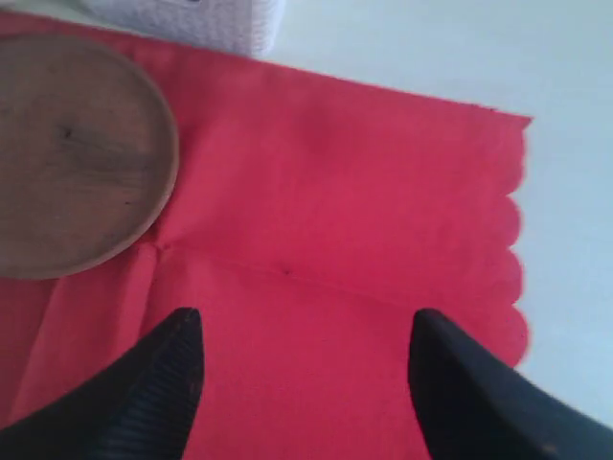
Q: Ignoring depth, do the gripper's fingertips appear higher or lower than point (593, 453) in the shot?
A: higher
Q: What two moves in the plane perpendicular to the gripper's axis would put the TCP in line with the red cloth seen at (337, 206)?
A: right: 21mm; down: 25mm
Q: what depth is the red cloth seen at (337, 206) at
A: 290mm
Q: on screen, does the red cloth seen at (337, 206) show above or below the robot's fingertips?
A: above
